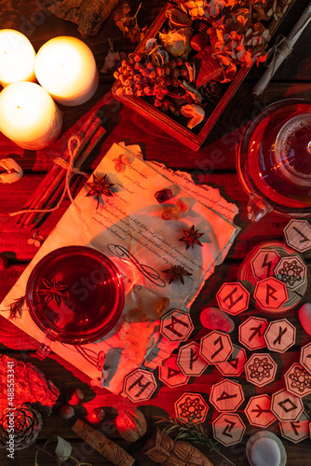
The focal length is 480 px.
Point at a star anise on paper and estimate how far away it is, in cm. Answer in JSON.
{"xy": [100, 188], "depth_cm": 47.5}
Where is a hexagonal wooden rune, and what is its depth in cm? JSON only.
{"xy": [260, 369], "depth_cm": 48.4}
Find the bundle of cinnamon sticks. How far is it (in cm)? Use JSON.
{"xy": [59, 175], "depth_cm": 47.5}
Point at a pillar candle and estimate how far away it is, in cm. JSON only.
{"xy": [67, 70], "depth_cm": 43.4}
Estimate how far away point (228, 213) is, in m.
0.48
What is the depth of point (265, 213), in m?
0.48
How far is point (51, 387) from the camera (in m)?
0.47
